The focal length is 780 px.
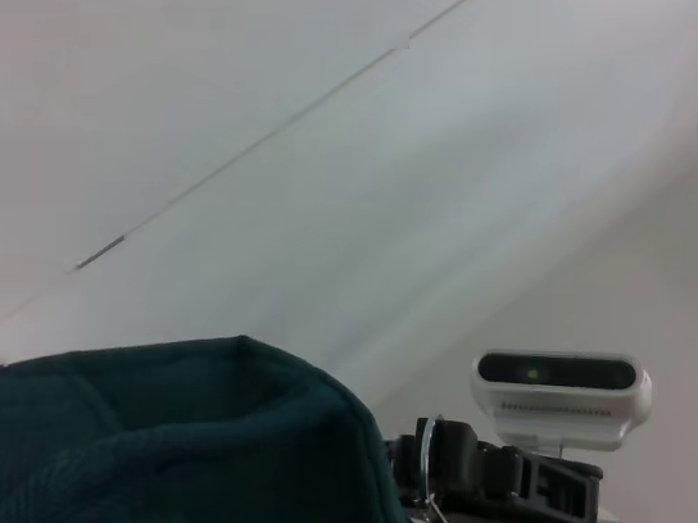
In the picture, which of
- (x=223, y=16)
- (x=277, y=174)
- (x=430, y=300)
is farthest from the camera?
(x=430, y=300)

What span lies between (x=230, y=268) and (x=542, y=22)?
0.380m

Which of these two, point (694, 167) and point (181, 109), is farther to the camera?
point (694, 167)

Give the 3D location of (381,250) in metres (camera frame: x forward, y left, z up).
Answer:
(0.967, -0.040, 0.013)

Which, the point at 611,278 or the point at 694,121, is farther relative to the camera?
the point at 611,278

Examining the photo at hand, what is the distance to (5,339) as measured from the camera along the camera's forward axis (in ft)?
2.007

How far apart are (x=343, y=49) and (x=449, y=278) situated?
2.318ft

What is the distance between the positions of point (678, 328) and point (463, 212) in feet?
2.991

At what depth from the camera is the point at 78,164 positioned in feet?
1.667

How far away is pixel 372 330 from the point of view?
1215 mm

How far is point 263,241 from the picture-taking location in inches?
29.66

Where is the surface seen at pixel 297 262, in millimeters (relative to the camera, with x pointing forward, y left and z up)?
(837, 56, -1)

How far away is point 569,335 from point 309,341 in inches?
33.08

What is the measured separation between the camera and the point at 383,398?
5.410ft

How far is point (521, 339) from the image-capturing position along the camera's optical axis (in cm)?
170.9

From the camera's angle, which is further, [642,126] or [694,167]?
[694,167]

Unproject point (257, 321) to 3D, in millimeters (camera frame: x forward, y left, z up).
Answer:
(896, 106, -69)

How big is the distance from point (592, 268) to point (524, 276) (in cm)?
26.0

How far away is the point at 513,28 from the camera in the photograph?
73.8 centimetres

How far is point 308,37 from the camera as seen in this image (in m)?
0.556

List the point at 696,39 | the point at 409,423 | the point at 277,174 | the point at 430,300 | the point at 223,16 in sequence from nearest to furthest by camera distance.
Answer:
the point at 223,16
the point at 277,174
the point at 696,39
the point at 430,300
the point at 409,423

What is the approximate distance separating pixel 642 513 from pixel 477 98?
117.0 cm

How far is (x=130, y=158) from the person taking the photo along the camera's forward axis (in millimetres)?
535
